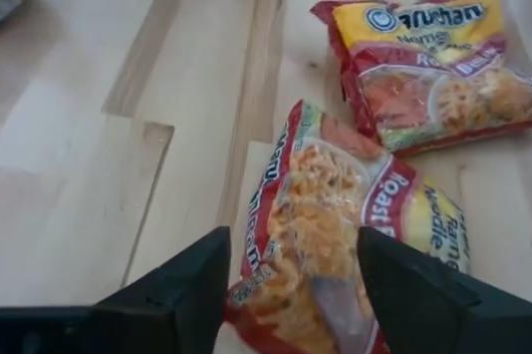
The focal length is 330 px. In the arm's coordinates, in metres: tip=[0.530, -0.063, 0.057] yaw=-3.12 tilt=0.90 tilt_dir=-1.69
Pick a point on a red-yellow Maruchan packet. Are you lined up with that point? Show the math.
Red-yellow Maruchan packet: pixel (436, 94)
Going straight down, the gripper lands at: (290, 248)
Gap right in the image ≈ 0.096 m
Gap up in the image ≈ 0.104 m
Image right, in the arm's axes = (cos(yaw), sin(yaw)) = (cos(-3.12), sin(-3.12)) = (-1.000, -0.022)
Image up, in the arm's axes = (-sin(yaw), cos(yaw)) = (0.022, -1.000)
Move = gap right · image right + gap up · image up = 0.096 · (-1.000, -0.022) + 0.104 · (0.022, -1.000) = (-0.094, -0.106) m
Target = tip + move = (0.530, -0.063) + (-0.094, -0.106) = (0.436, -0.169) m
Length of the move = √((-0.094)² + (-0.106)²) = 0.142 m
Lined up (within 0.02 m)? 0.142 ≥ 0.02, so no
